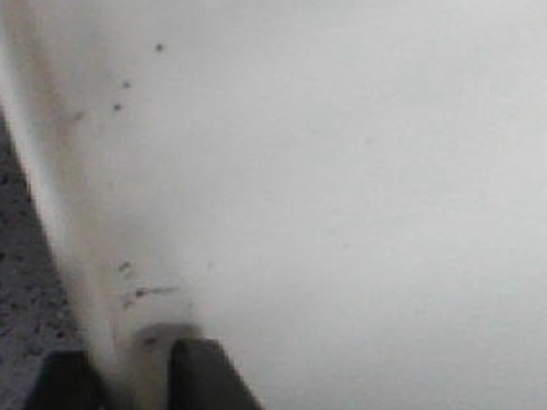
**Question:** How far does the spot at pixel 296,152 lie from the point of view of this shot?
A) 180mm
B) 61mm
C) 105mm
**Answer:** C) 105mm

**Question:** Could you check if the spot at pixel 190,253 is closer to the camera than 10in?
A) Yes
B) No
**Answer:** A) Yes

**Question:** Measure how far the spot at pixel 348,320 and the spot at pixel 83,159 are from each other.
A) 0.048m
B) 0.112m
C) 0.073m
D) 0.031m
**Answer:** A) 0.048m

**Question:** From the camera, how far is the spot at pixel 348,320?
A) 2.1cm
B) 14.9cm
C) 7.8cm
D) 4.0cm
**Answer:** B) 14.9cm

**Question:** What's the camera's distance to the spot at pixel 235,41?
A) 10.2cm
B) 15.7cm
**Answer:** A) 10.2cm

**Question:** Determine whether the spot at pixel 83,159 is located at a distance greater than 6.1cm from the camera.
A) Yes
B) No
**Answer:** A) Yes

